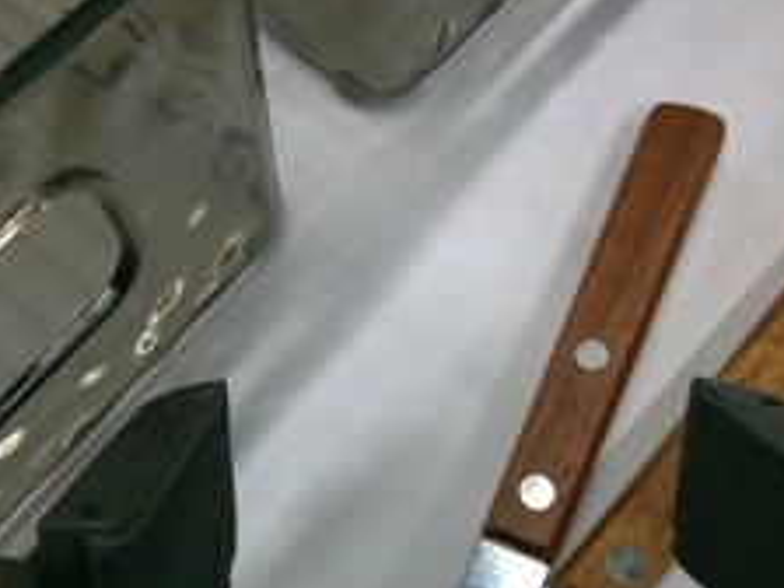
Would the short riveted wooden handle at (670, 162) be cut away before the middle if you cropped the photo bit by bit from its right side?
yes

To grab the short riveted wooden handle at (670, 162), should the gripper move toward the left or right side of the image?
right

